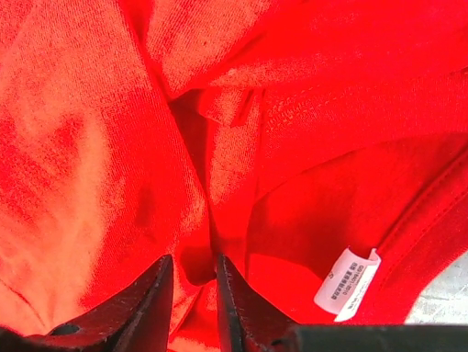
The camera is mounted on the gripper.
1. Pulling the red cloth at column 90, row 140 toward the side edge of the photo it's closest to: left or right?
left
2. Which side of the white tag at column 340, row 294 do I put my fingers on to slide it closer to the gripper, right or left, in the camera view?
right
